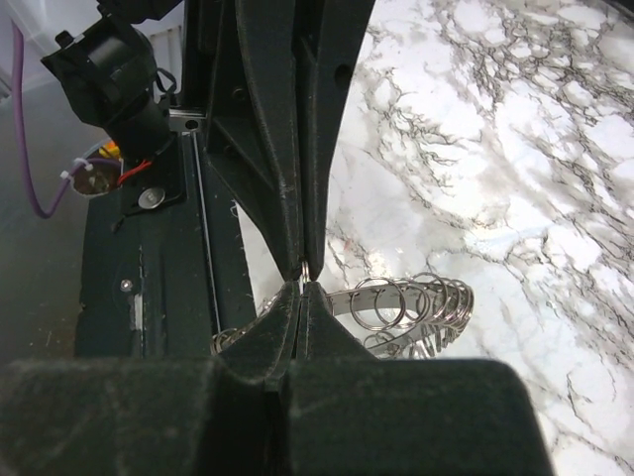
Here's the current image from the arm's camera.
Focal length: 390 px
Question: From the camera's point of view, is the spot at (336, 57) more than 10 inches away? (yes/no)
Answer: no

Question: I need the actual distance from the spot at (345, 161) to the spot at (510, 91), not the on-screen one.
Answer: about 194 millimeters

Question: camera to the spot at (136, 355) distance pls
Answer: about 319 millimeters

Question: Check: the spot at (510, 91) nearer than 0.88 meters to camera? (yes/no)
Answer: yes

